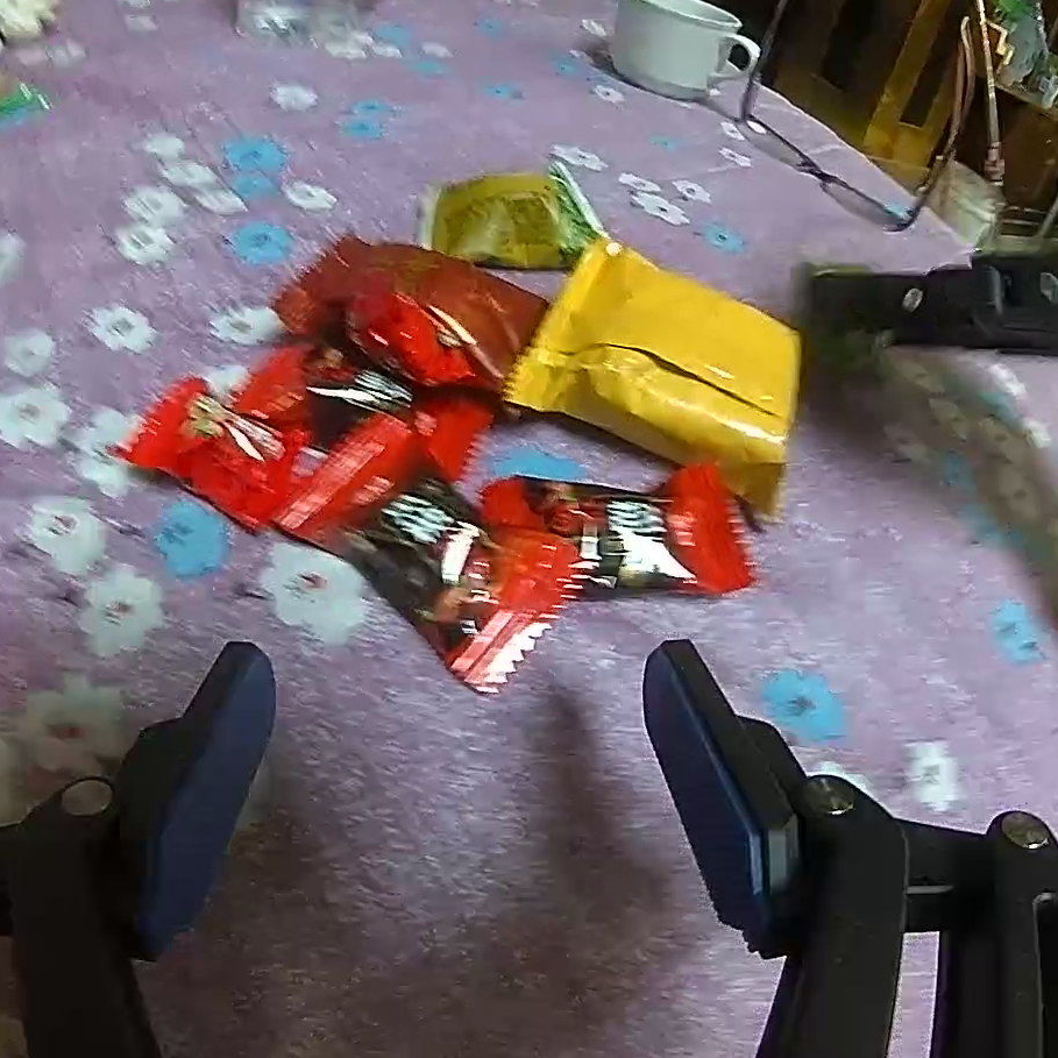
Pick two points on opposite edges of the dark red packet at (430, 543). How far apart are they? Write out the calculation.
Physical size ≈ 6.2 cm
Edge pixels: (325, 461), (541, 631)
Apparent size = √((541 − 325)² + (631 − 461)²) = 275 px
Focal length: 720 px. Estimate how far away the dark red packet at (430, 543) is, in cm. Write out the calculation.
Depth = focal length × physical size ÷ apparent size = 720 × 6.2 ÷ 275 = 16.2 cm
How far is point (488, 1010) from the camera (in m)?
0.10
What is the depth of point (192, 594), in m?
0.15
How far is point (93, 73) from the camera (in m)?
0.33
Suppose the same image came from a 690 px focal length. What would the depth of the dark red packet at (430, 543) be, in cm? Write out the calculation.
Depth = focal length × physical size ÷ apparent size = 690 × 6.2 ÷ 275 = 15.6 cm
